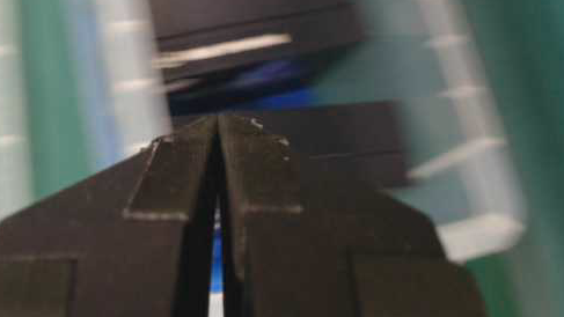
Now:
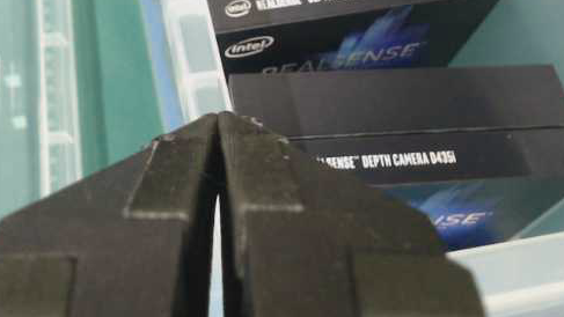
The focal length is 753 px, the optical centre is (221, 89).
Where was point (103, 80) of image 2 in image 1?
[40, 83]
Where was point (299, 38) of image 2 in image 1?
[215, 77]
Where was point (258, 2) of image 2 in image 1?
[186, 54]
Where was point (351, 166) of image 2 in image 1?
hidden
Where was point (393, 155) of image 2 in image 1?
hidden
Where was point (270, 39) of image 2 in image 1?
[193, 81]
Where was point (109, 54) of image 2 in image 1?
[44, 60]
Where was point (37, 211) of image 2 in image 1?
on the gripper
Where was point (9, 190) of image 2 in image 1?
out of view
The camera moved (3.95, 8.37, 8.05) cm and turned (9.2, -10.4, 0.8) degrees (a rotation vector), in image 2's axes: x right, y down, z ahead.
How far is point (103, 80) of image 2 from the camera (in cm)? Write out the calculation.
Same point in image 1: (40, 83)
Lens distortion: small
With the camera's turn undone = (40, 83) rotated by (-9.2, 10.4, -0.8) degrees = (180, 205)
Shift in y = 205 - 80 = 125 px
Pixels from centre = 205 - 89 = 116 px
Depth = (focal length × move down - pixels from centre × move ahead) / shift = (753 × 8.37 - 116 × 8.05) / 125 = (6302.61 - 933.8) / 125 = 5368.81 / 125 = 43.0 cm
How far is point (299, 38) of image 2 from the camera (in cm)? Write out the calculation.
Same point in image 1: (215, 77)
Lens distortion: small
With the camera's turn undone = (215, 77) rotated by (-9.2, 10.4, -0.8) degrees = (355, 199)
Shift in y = 199 - 38 = 161 px
Pixels from centre = 199 - 89 = 110 px
Depth = (focal length × move down - pixels from centre × move ahead) / shift = (753 × 8.37 - 110 × 8.05) / 161 = (6302.61 - 885.5) / 161 = 5417.11 / 161 = 33.6 cm
